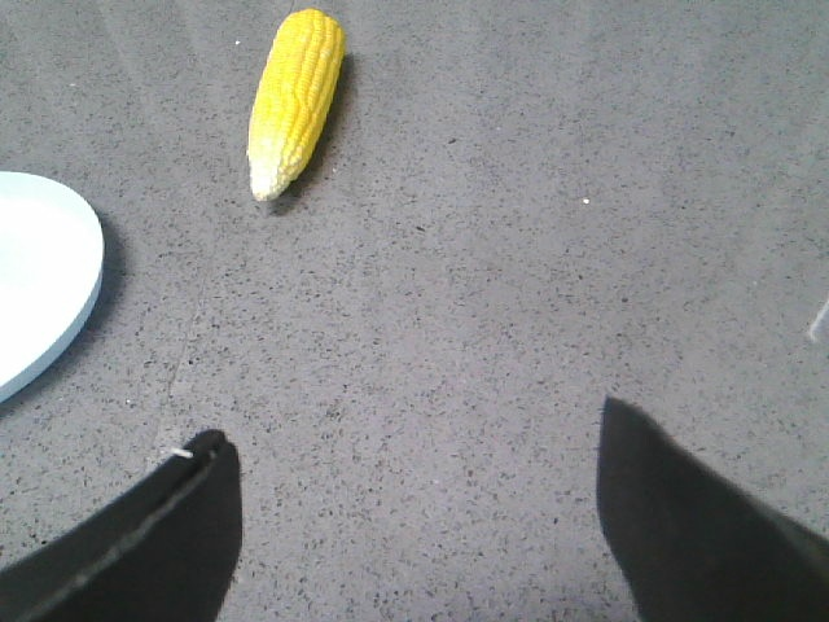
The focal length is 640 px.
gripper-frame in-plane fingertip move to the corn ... Left 79 millimetres / up 54 millimetres.
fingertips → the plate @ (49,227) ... 359 millimetres.
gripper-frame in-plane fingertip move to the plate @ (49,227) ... Left 224 millimetres / down 27 millimetres.
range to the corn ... 422 millimetres.
